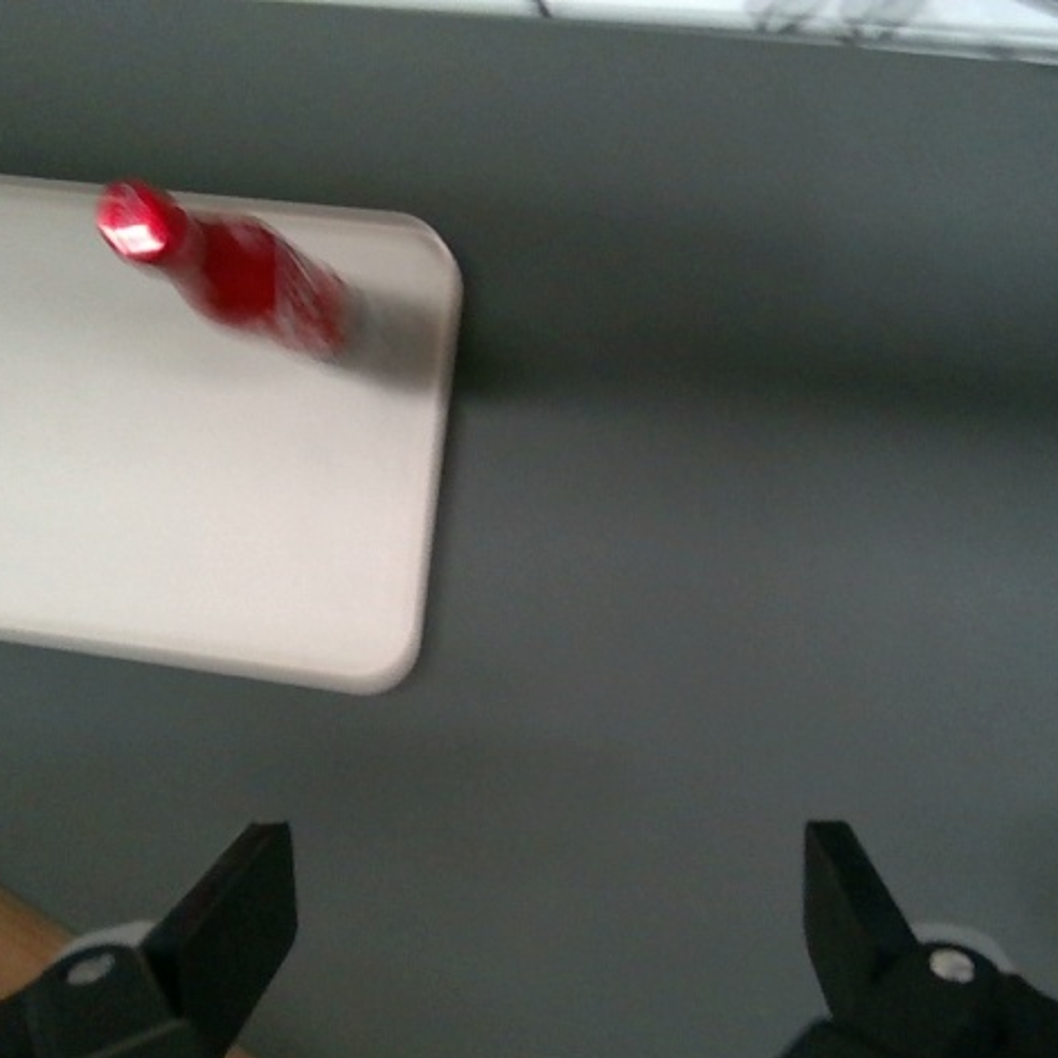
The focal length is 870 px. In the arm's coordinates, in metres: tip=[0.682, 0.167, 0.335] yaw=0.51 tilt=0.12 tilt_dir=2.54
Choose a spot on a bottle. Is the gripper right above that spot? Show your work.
Bottle: at (226, 259)
Where the gripper would land: (614, 620)
Error right in the picture ≈ -0.157 m
Error up in the picture ≈ 0.174 m
Picture right, in the arm's axes = (cos(yaw), sin(yaw)) = (cos(0.51), sin(0.51)) = (0.873, 0.488)
Picture up, in the arm's axes = (-sin(yaw), cos(yaw)) = (-0.488, 0.873)
Move = error right * picture right + error up * picture up = -0.157 * (0.873, 0.488) + 0.174 * (-0.488, 0.873) = (-0.222, 0.075) m
Target = tip + move = (0.682, 0.167) + (-0.222, 0.075) = (0.460, 0.242) m
Distance to move = sqrt((-0.222)^2 + 0.075^2) = 0.234 m
Lined up (within 0.02 m)? 0.234 >= 0.02, so no
